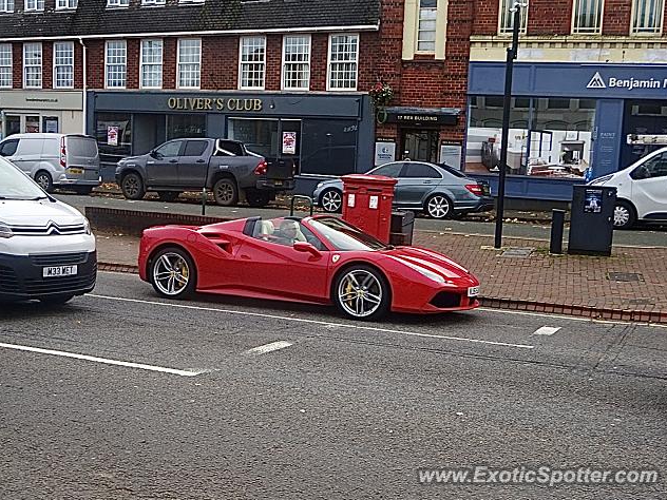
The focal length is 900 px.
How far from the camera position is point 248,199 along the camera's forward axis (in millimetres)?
24286

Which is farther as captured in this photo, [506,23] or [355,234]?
[506,23]

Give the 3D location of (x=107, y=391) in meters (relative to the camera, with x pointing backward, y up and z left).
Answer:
(-6.58, -1.04, 1.66)

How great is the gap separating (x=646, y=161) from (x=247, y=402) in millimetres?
15164

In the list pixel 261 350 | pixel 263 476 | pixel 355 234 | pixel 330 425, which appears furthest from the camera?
pixel 355 234

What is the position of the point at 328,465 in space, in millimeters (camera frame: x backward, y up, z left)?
(-5151, -1240, 27)

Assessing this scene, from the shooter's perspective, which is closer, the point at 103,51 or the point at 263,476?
the point at 263,476

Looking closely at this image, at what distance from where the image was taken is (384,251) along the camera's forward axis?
1030cm

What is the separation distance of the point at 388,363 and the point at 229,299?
3.76m

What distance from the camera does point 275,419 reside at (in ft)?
19.7

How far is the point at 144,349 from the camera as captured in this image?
8032 mm

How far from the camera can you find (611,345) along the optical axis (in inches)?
360

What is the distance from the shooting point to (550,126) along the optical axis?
82.2 feet

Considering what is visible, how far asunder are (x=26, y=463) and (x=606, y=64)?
22186mm

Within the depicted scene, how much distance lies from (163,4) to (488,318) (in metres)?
24.1

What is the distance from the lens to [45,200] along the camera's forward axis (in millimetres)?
10153

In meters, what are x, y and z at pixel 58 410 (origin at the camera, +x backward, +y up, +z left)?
(-6.09, -1.09, 1.87)

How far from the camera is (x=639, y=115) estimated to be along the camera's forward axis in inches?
956

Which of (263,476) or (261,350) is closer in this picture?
(263,476)

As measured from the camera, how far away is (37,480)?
4825mm

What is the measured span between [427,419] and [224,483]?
5.85 feet

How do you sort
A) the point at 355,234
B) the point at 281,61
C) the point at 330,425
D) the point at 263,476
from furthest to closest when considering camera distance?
1. the point at 281,61
2. the point at 355,234
3. the point at 330,425
4. the point at 263,476

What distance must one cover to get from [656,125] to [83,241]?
18.6m
